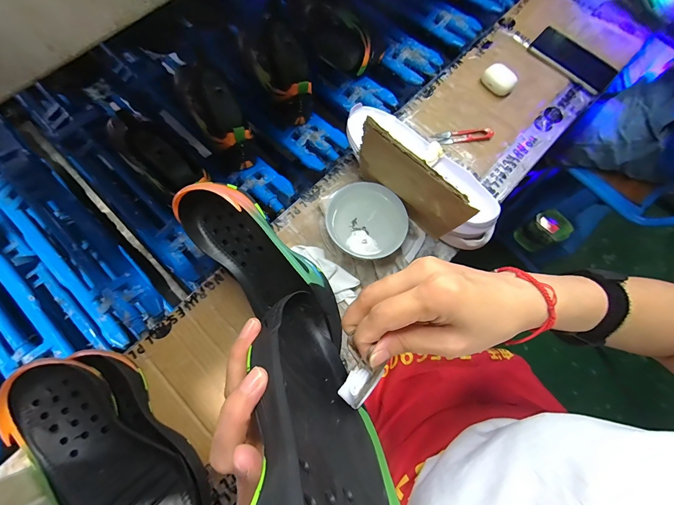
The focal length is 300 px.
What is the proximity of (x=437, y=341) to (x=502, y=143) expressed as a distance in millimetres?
462

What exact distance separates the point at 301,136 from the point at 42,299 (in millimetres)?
634

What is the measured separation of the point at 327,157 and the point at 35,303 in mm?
529

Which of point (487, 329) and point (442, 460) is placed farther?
point (442, 460)

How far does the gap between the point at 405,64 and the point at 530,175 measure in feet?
2.74

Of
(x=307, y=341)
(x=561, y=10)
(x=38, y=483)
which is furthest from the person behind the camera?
(x=561, y=10)

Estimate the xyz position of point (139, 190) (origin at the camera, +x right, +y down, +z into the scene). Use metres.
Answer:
(-0.344, -0.107, 0.528)

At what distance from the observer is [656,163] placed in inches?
27.31

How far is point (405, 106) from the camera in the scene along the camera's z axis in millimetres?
548

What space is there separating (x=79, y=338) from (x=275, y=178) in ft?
1.78

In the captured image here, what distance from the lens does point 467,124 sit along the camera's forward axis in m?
0.54

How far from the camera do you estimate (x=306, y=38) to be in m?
0.56

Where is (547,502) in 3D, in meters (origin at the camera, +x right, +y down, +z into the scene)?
(0.132, 0.158, 0.191)

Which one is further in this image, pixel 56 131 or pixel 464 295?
pixel 56 131

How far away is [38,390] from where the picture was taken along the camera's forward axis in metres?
0.33

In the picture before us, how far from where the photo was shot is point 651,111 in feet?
2.10

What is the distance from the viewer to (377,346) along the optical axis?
8.26 inches

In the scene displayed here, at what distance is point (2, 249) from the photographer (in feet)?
2.19

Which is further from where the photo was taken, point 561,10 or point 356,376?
point 561,10

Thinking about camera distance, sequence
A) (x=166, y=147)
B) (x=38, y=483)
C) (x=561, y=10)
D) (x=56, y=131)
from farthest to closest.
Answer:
(x=561, y=10), (x=56, y=131), (x=166, y=147), (x=38, y=483)

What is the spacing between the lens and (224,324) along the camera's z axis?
427 mm

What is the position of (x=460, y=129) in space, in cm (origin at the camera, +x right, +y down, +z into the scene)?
(21.8, -21.7, 53.5)

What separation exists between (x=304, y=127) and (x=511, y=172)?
0.37 metres
